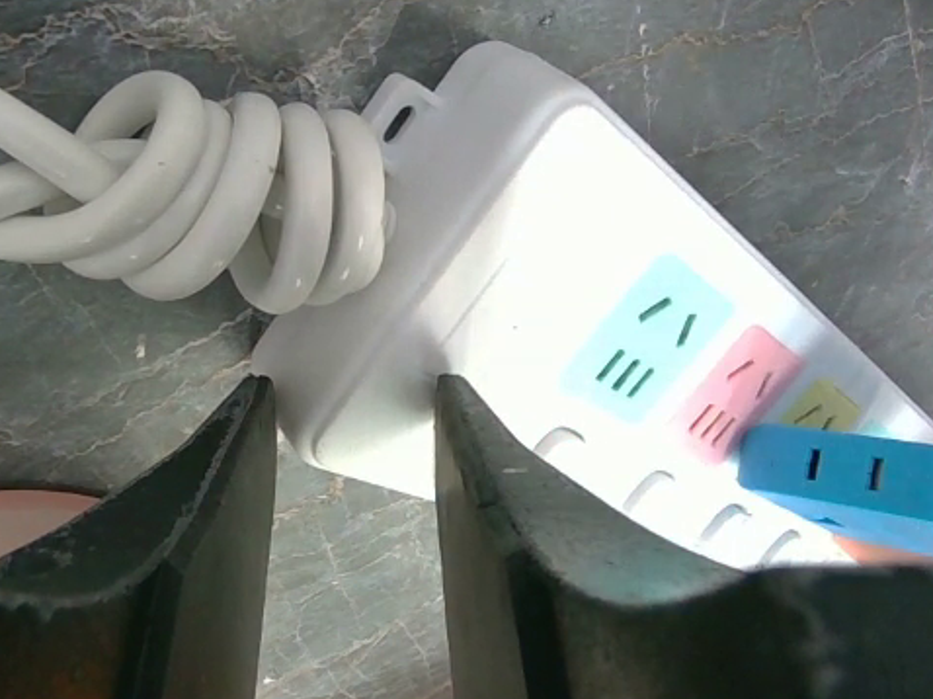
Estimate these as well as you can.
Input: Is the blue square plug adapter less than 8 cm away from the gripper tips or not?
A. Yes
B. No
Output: B
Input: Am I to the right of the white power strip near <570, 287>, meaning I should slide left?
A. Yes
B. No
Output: B
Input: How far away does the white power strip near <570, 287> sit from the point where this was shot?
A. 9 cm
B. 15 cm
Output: B
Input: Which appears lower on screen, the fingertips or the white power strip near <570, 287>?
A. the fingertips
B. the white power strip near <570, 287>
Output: A
